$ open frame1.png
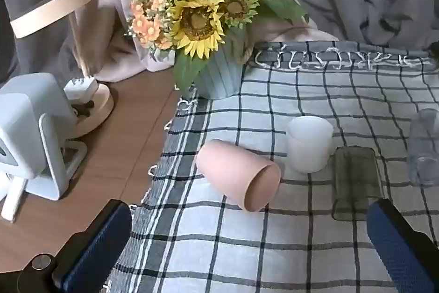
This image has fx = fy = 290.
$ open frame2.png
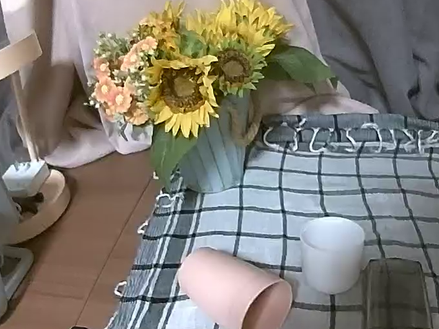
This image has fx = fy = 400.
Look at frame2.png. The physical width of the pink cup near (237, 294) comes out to 6.6 cm.
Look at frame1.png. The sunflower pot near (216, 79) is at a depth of 55.6 cm.
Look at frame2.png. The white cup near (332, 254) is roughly 6.6 cm across.
